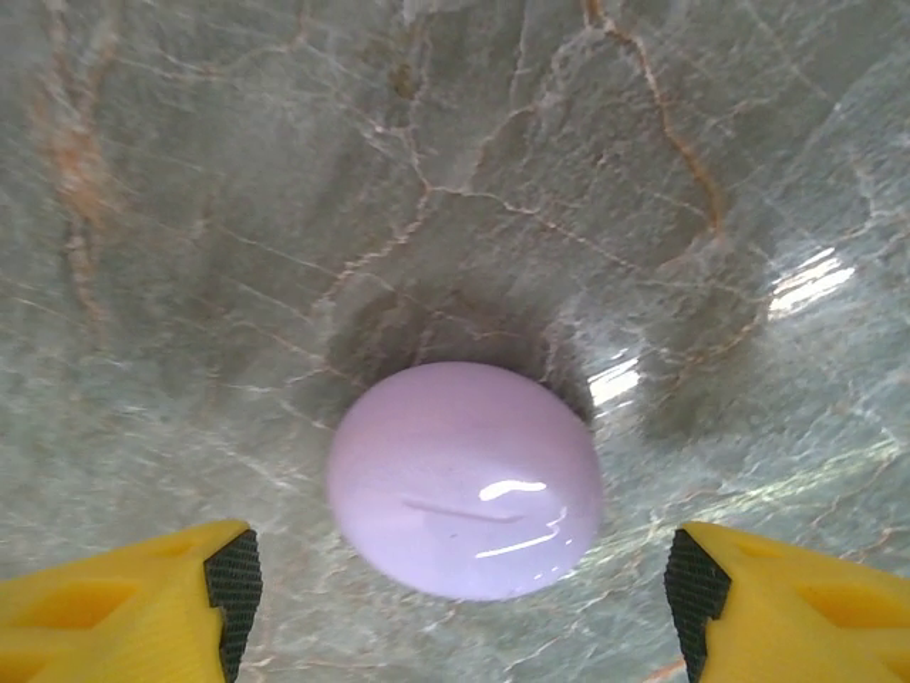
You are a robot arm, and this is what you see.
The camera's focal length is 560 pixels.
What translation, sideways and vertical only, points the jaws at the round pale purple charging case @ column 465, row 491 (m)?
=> right 0.000 metres, then up 0.012 metres
